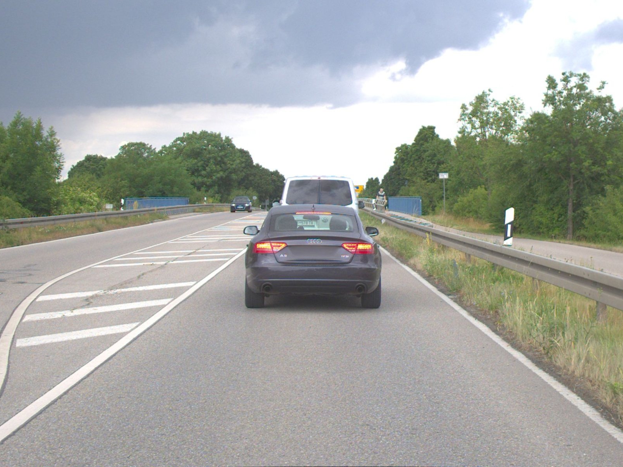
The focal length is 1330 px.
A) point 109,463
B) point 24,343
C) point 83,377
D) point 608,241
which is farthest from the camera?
point 608,241

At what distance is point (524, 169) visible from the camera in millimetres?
52234

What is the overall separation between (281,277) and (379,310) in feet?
4.77

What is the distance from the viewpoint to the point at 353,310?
17.5 metres

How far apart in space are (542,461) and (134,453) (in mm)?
2398

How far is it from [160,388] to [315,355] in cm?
254

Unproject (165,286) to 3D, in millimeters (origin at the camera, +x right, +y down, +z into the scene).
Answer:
(-2357, 853, 21592)

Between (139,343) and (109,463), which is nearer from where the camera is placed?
(109,463)

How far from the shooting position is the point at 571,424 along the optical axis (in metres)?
9.00

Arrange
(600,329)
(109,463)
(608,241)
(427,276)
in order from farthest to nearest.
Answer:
(608,241) > (427,276) > (600,329) > (109,463)

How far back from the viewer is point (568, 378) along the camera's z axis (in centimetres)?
1105

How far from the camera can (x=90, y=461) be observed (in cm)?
766

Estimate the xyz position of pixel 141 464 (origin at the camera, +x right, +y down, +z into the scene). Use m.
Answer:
(-0.97, 1.31, 7.63)

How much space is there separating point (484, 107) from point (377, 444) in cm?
5451

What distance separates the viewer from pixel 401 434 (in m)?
8.50

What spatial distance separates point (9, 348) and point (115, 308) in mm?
4620

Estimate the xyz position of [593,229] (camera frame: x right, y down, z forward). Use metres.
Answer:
(9.27, -0.13, 43.66)

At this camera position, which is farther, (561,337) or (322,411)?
(561,337)

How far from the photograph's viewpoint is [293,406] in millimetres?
9603

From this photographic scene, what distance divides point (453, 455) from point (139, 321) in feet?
28.2

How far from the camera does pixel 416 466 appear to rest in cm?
764

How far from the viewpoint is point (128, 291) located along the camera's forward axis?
20674mm

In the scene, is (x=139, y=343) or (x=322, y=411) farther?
(x=139, y=343)
